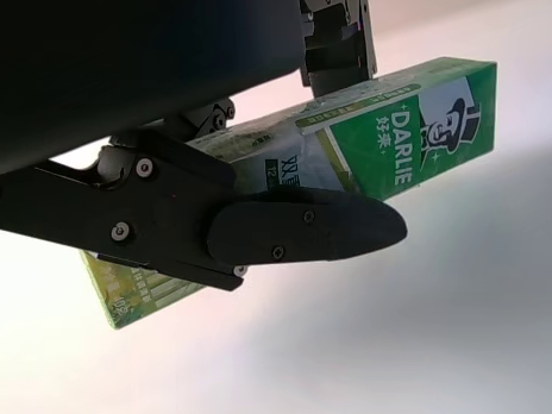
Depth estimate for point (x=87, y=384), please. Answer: approximately 7.9 inches
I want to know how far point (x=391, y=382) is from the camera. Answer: approximately 6.1 inches
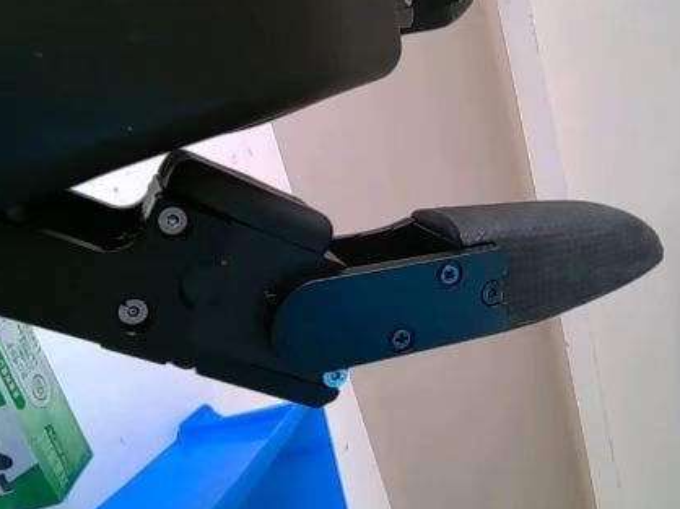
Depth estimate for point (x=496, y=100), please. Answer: approximately 22.7 inches
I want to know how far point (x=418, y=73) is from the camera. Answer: approximately 22.7 inches
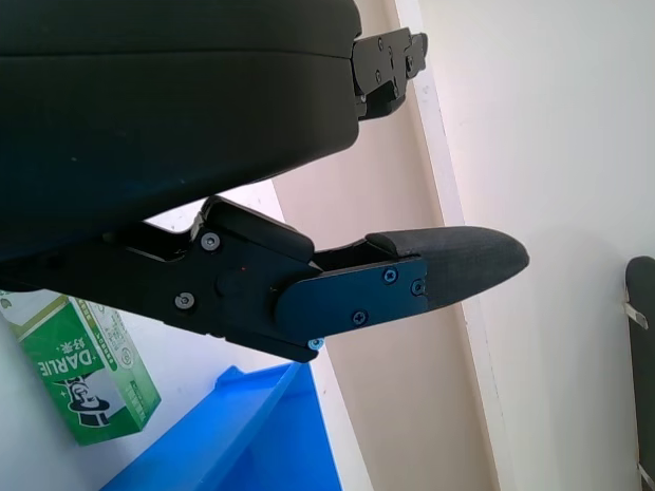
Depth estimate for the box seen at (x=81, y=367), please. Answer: approximately 7.7 inches
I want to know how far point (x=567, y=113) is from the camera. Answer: approximately 24.4 inches
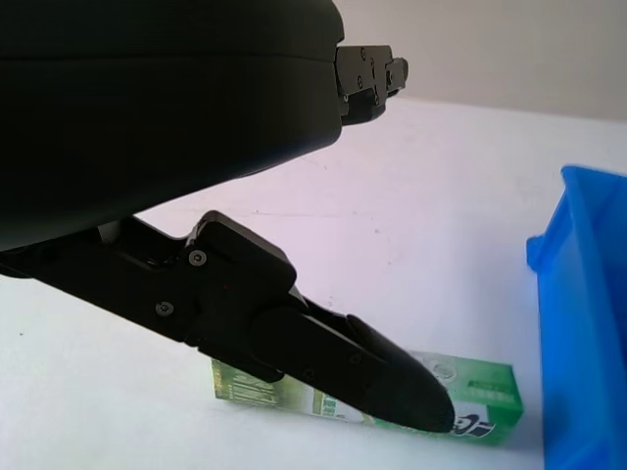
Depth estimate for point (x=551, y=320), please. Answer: approximately 9.3 inches
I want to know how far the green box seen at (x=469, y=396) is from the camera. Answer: approximately 7.6 inches
